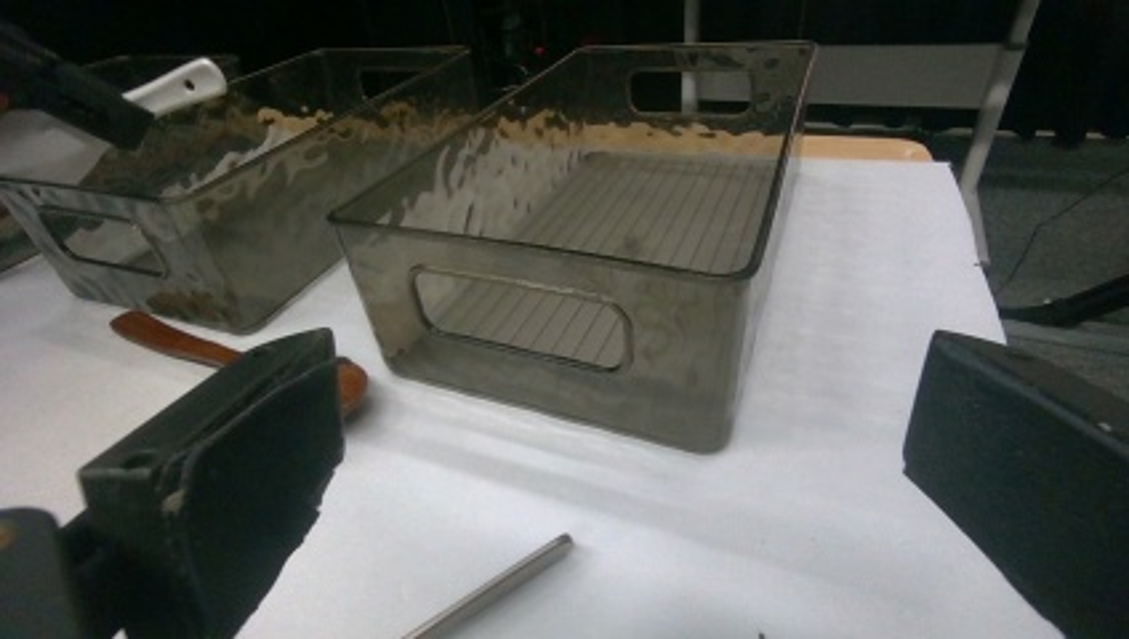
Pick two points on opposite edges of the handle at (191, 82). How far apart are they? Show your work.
Physical size ~ 4.6 cm
Edges: (134, 101), (223, 72)
Size in pixels = sqrt((223 - 134)**2 + (101 - 72)**2) = 94 px
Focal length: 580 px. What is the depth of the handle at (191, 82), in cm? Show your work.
Depth = focal length * physical size / size in pixels = 580 * 4.6 / 94 = 28.4 cm
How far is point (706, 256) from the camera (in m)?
0.305
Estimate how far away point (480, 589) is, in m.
0.162
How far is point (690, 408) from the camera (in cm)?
19.3
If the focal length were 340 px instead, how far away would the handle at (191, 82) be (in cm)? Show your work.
Depth = focal length * physical size / size in pixels = 340 * 4.6 / 94 = 16.6 cm
